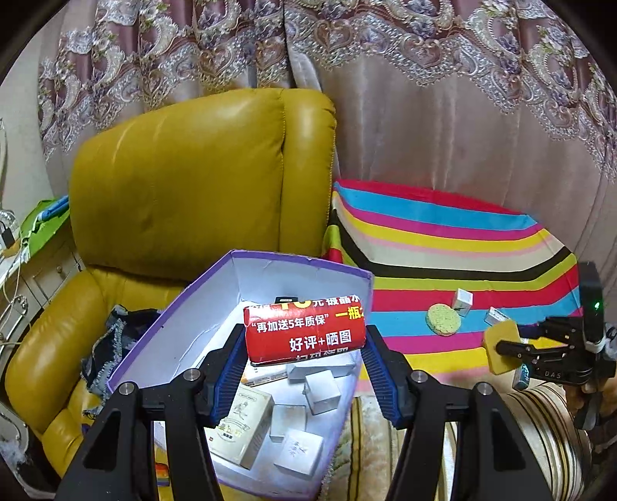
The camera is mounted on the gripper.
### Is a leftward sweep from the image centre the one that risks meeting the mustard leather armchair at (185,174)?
yes

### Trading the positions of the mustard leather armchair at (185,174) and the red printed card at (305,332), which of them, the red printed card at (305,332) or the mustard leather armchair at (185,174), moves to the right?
the mustard leather armchair

